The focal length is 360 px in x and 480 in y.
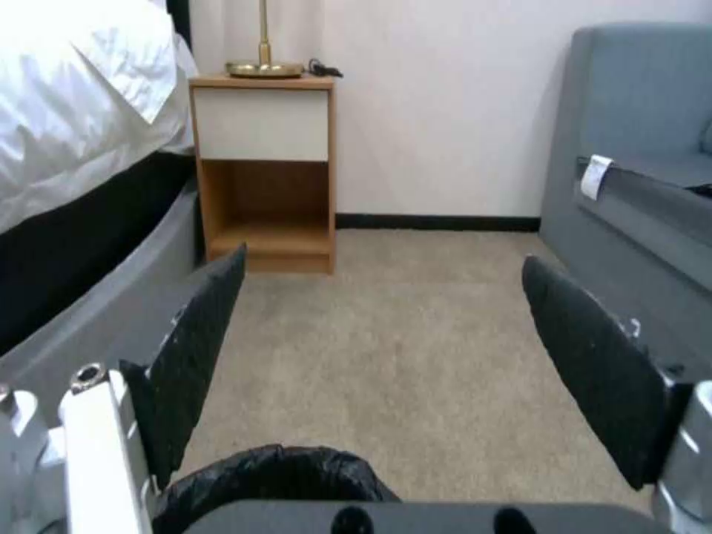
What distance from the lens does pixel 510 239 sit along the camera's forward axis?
139.8 cm

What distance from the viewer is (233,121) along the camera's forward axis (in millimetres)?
991

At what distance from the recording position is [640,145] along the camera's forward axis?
118.4 centimetres

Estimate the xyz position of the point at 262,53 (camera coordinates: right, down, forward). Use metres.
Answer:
(-0.275, -0.471, 1.065)

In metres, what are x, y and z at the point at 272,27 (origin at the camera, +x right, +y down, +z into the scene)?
(-0.288, -0.618, 1.244)

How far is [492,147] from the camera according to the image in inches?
53.80

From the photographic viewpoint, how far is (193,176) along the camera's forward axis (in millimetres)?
1129

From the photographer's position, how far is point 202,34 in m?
1.237

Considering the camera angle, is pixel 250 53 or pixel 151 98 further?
pixel 250 53

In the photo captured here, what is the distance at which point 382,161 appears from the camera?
137.5cm

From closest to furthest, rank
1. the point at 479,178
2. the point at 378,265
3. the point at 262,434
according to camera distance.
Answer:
1. the point at 262,434
2. the point at 378,265
3. the point at 479,178

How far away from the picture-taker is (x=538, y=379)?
32.16 inches

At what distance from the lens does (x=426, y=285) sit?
1.119 meters

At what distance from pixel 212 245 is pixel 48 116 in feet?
1.975

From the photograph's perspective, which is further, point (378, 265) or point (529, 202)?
point (529, 202)

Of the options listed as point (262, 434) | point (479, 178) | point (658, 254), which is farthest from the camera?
point (479, 178)

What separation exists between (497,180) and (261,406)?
110.2cm

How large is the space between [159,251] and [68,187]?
25.7 cm

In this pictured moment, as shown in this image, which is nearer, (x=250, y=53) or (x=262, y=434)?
(x=262, y=434)

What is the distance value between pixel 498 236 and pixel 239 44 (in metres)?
1.092

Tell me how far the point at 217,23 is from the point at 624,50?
1.335 metres

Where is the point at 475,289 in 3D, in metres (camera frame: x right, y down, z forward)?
(0.365, 0.053, 1.111)

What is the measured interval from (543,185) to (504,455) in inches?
39.97
